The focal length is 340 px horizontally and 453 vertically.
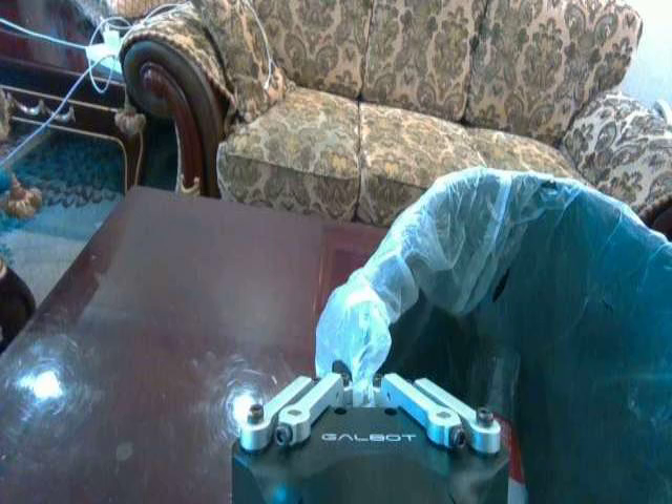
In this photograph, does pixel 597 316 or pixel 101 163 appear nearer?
pixel 597 316

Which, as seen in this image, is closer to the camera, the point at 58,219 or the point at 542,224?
the point at 542,224

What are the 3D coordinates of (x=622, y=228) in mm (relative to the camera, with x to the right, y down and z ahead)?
(192, -12, 231)

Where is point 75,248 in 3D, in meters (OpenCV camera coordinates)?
(-1.073, -0.013, 1.359)

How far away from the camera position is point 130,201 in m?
0.799

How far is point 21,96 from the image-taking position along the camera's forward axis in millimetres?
1237

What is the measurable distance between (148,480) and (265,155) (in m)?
0.902

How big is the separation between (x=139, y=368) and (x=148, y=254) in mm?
227

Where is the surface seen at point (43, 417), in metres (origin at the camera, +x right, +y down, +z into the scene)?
(-0.411, 0.171, 0.464)

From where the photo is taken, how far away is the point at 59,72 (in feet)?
3.925

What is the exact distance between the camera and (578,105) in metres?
1.679

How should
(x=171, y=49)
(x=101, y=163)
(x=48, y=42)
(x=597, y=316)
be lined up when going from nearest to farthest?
1. (x=597, y=316)
2. (x=171, y=49)
3. (x=48, y=42)
4. (x=101, y=163)

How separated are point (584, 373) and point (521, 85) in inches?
66.13

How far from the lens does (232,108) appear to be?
124.4 cm

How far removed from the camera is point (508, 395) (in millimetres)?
302

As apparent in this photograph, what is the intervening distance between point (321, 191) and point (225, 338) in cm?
70.9

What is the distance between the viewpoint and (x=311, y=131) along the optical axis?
1.312 meters

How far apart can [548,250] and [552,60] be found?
1.727m

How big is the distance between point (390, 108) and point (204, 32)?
84.3 cm

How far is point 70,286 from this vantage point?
0.615m

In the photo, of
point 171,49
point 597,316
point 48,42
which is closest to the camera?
point 597,316

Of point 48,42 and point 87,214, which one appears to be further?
point 87,214

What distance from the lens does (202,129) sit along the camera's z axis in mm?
1197
